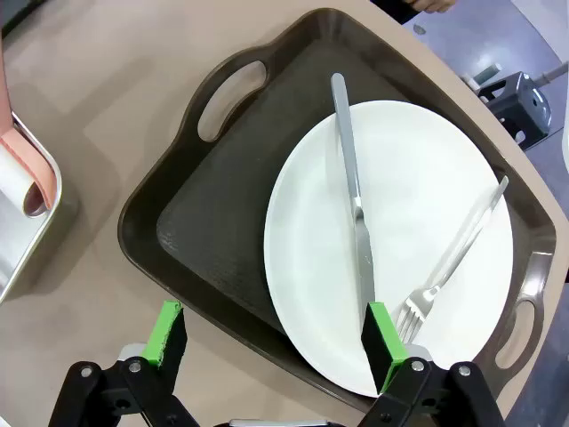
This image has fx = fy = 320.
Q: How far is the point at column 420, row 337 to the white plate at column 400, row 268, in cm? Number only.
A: 7
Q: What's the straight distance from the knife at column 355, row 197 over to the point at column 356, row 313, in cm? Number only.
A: 9
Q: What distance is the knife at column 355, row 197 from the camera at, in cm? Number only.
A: 24
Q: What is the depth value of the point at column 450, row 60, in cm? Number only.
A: 137
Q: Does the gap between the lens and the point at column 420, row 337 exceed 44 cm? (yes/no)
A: no
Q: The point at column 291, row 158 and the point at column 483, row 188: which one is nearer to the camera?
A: point at column 291, row 158
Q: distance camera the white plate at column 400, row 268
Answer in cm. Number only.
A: 25
